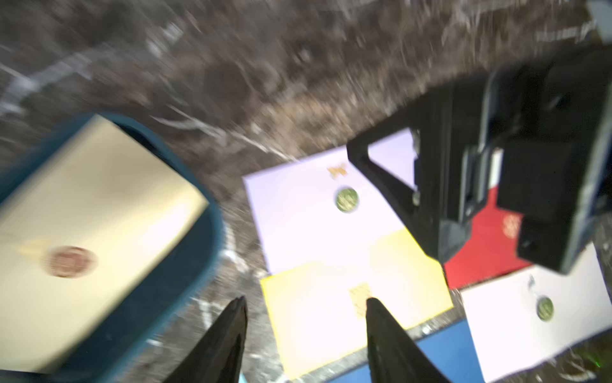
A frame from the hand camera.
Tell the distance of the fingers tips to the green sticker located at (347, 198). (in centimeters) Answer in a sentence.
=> The green sticker located at (347, 198) sits 18.3 centimetres from the gripper's fingertips.
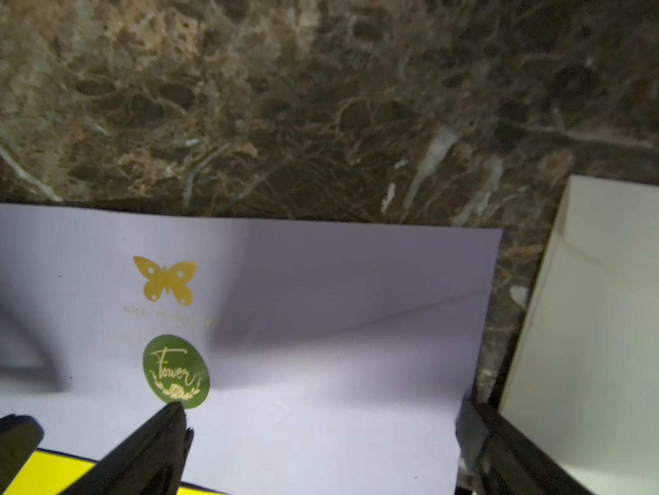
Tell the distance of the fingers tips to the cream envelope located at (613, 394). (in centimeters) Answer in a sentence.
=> The cream envelope located at (613, 394) sits 9.2 centimetres from the gripper's fingertips.
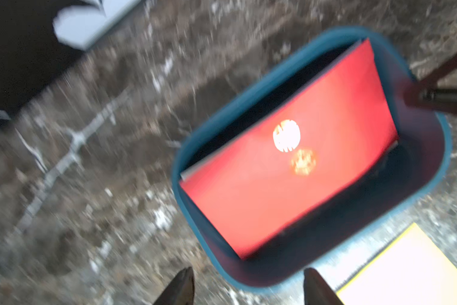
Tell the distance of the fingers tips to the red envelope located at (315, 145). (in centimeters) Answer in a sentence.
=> The red envelope located at (315, 145) sits 15.2 centimetres from the gripper's fingertips.
